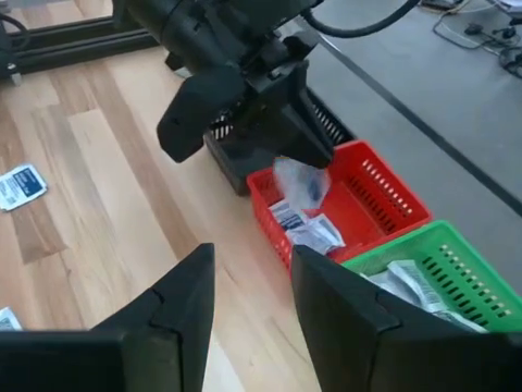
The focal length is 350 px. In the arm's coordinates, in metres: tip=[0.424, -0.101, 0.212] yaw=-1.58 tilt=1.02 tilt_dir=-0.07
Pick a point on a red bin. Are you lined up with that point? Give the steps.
Red bin: pixel (367, 201)
Going straight down, the gripper lands at: (208, 387)
Gap right in the picture ≈ 0.175 m
Gap up in the picture ≈ 0.188 m
Picture right, in the arm's axes = (cos(yaw), sin(yaw)) = (cos(-1.58), sin(-1.58)) = (-0.009, -1.000)
Picture up, in the arm's axes = (-sin(yaw), cos(yaw)) = (1.000, -0.009)
Move = gap right × picture right + gap up × picture up = 0.175 × (-0.009, -1.000) + 0.188 × (1.000, -0.009) = (0.186, -0.177) m
New position = tip + move = (0.424, -0.101) + (0.186, -0.177) = (0.610, -0.278) m
Distance to move = √(0.186² + (-0.177)²) = 0.257 m
Lined up (within 0.02 m)? 0.257 ≥ 0.02, so no
